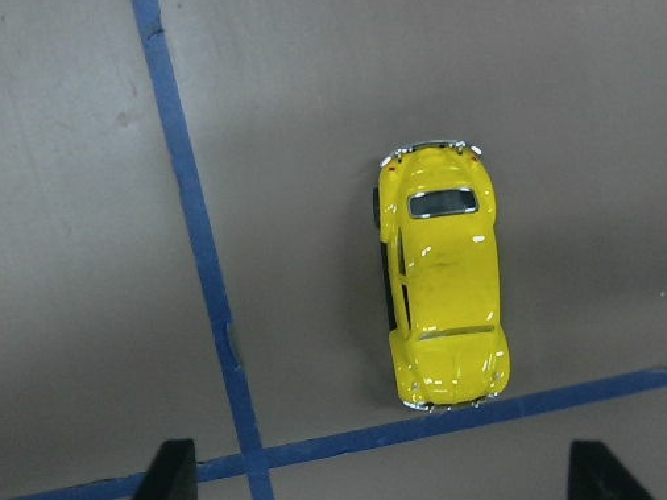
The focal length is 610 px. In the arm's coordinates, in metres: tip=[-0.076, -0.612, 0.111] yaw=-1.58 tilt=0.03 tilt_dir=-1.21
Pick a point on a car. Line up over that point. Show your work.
Car: at (435, 194)
Spot straight below the gripper: (352, 341)
Error right in the picture ≈ 0.031 m
Error up in the picture ≈ 0.065 m
Picture right, in the arm's axes = (cos(yaw), sin(yaw)) = (cos(-1.58), sin(-1.58)) = (-0.009, -1.000)
Picture up, in the arm's axes = (-sin(yaw), cos(yaw)) = (1.000, -0.009)
Move = error right * picture right + error up * picture up = 0.031 * (-0.009, -1.000) + 0.065 * (1.000, -0.009) = (0.065, -0.032) m
Target = tip + move = (-0.076, -0.612) + (0.065, -0.032) = (-0.011, -0.644) m
Length of the move = sqrt(0.065^2 + (-0.032)^2) = 0.072 m
Lined up before the move (within 0.02 m)? 0.072 >= 0.02, so no
